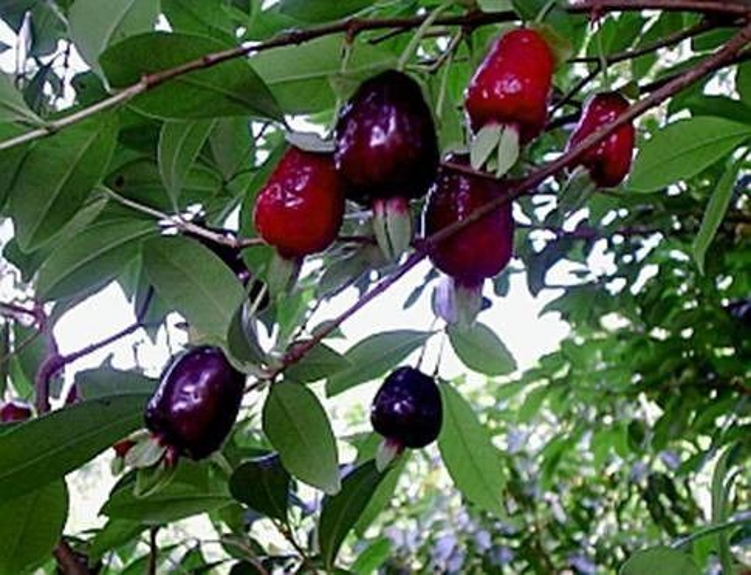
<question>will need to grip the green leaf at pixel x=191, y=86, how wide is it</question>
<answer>0.018 metres</answer>
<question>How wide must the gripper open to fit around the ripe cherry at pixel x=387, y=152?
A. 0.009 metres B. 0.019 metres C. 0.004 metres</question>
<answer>B.</answer>
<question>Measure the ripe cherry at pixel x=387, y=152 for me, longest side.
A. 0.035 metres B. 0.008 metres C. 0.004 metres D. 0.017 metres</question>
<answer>A.</answer>
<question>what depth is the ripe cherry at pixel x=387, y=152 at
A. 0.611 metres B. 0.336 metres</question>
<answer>B.</answer>
